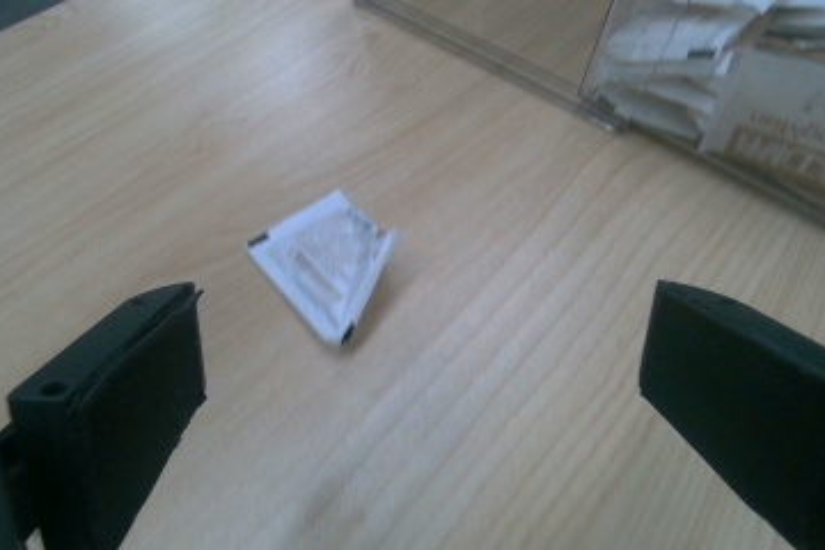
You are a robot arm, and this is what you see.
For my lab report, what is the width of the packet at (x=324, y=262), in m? Probably around 0.051 m.
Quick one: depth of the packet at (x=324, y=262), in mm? 209 mm, roughly.
